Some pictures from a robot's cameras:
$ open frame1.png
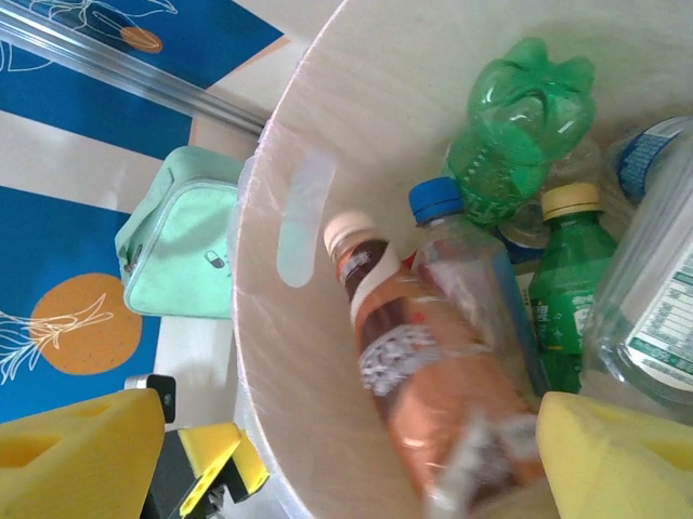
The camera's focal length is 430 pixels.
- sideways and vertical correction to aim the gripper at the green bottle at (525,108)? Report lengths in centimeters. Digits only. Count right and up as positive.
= 8.9, 4.4
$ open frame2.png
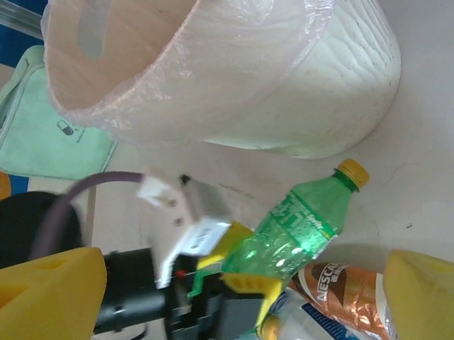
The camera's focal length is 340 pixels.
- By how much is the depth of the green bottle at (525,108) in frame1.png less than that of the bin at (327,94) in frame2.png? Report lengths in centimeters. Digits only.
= 7.6
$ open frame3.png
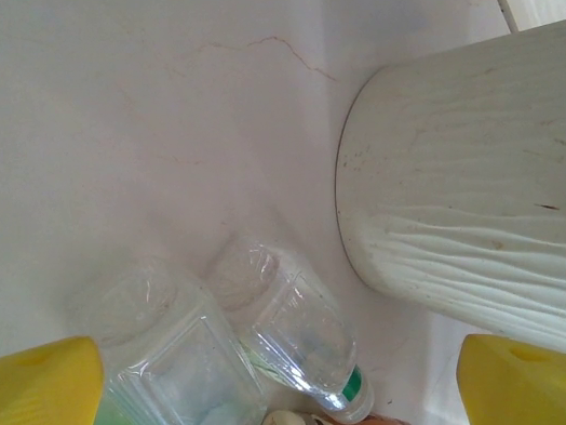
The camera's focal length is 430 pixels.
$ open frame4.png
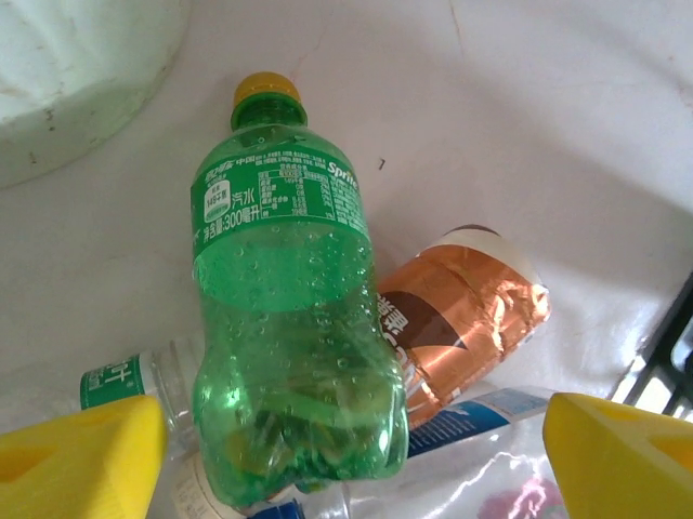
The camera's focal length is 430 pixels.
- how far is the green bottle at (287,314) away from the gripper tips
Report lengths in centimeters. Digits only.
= 3.6
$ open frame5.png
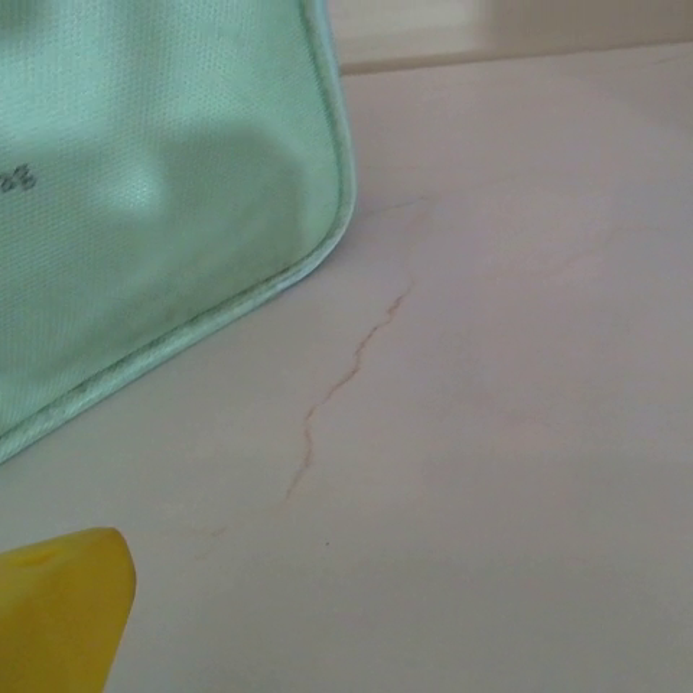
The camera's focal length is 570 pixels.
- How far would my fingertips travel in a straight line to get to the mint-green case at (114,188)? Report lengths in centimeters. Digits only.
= 14.6
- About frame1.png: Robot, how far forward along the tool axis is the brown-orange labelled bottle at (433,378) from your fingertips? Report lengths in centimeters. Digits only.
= 5.8
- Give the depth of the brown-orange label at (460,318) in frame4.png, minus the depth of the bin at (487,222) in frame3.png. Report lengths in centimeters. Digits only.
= -8.3
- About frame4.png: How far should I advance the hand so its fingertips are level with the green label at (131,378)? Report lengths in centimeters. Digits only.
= 4.0
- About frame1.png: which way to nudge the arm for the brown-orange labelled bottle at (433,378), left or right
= right
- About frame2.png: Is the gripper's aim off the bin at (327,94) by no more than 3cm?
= no
